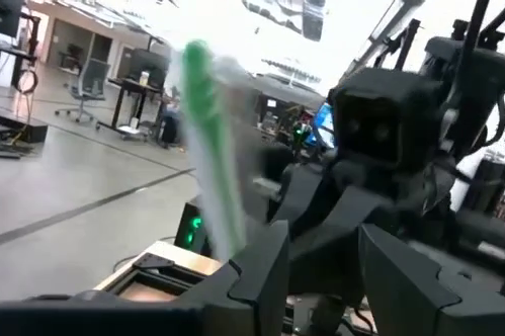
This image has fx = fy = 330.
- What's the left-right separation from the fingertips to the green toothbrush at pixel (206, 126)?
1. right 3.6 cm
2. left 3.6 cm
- 2
